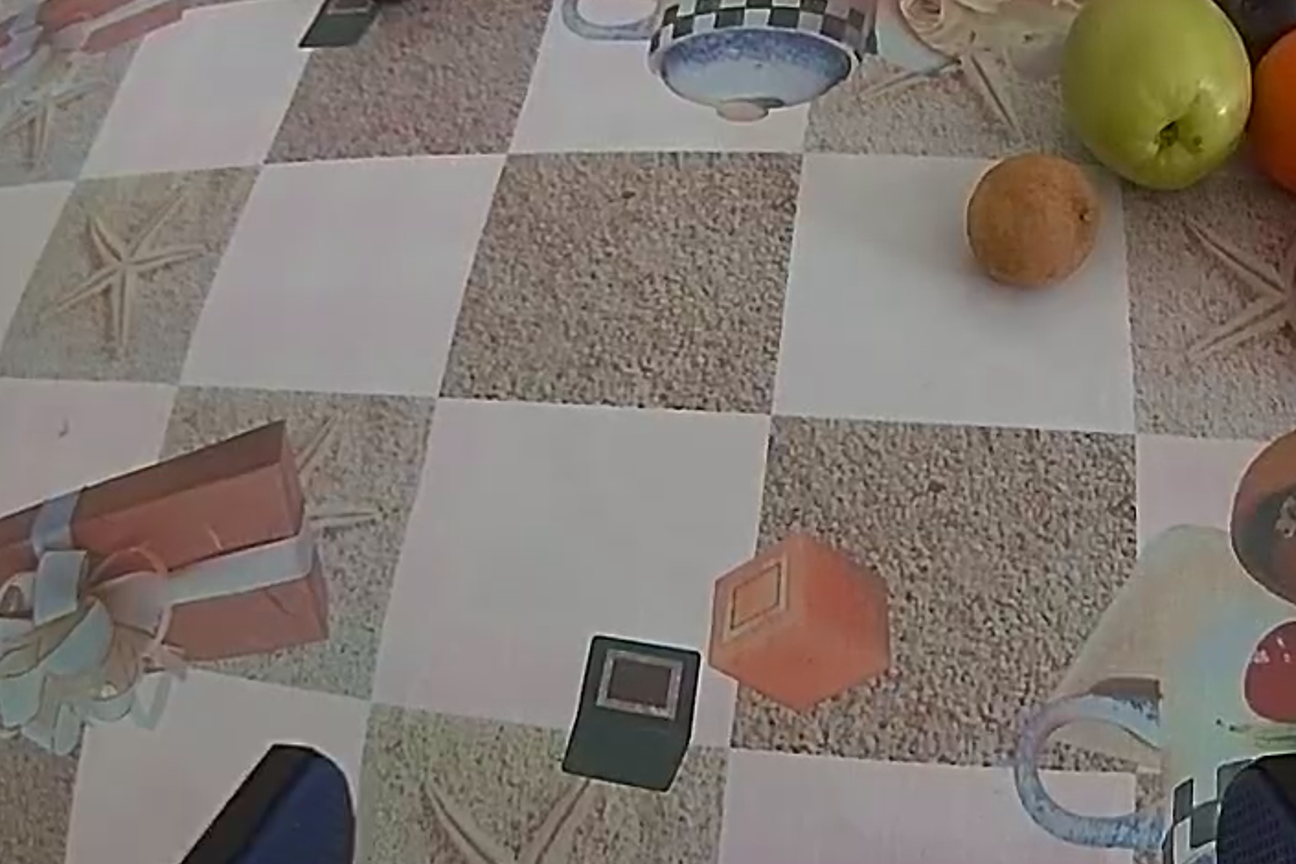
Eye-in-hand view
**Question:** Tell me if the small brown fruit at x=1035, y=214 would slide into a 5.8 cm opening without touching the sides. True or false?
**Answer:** true

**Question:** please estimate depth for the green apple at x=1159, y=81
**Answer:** 19.2 cm

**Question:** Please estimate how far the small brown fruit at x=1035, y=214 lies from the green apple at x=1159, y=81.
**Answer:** 3.5 cm

